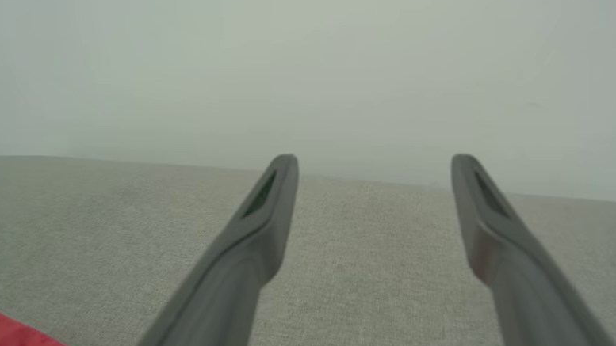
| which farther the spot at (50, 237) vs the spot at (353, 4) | the spot at (353, 4) |
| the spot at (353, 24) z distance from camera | 589 mm |
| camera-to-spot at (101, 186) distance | 532 mm |
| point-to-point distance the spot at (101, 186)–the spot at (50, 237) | 120 mm |
